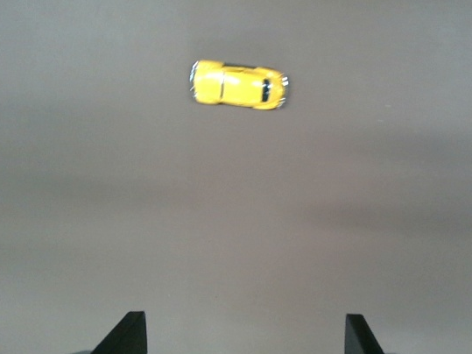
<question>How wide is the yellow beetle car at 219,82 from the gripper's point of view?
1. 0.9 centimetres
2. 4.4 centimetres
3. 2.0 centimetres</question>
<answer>2.</answer>
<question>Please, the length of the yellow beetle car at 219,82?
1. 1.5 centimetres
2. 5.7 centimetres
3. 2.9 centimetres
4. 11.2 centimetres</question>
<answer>4.</answer>
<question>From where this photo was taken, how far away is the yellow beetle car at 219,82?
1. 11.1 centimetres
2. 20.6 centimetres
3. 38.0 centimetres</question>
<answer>3.</answer>
